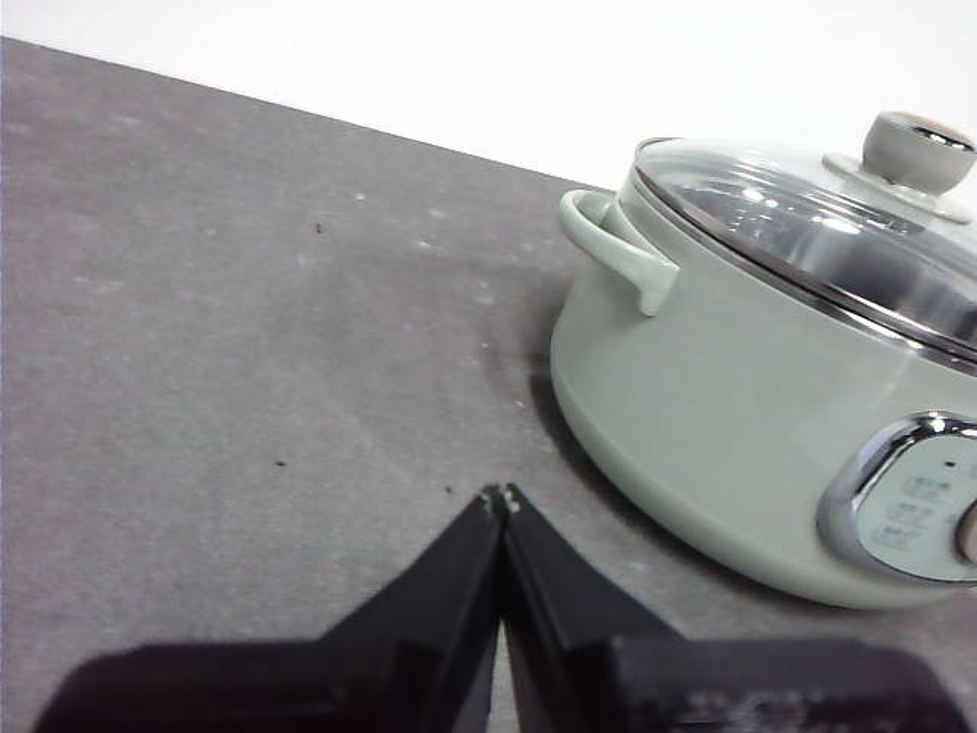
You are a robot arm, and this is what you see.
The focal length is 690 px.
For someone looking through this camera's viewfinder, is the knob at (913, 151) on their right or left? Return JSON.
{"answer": "right"}
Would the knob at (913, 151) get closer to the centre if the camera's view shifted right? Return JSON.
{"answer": "yes"}
